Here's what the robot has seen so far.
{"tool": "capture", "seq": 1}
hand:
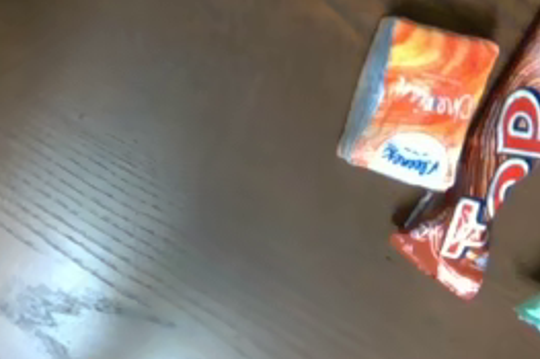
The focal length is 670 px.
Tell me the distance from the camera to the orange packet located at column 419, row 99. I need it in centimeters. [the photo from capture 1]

Approx. 31.1cm

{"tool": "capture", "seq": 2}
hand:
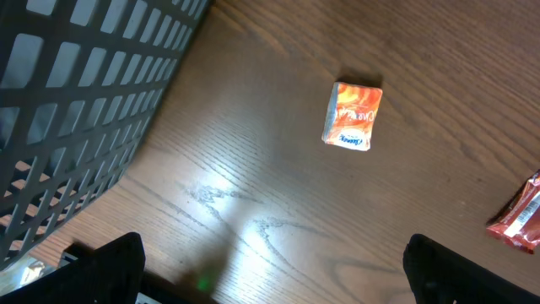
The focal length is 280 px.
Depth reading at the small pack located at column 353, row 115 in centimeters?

Approx. 31.8cm

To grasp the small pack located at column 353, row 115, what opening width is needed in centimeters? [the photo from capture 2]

Approx. 5.5cm

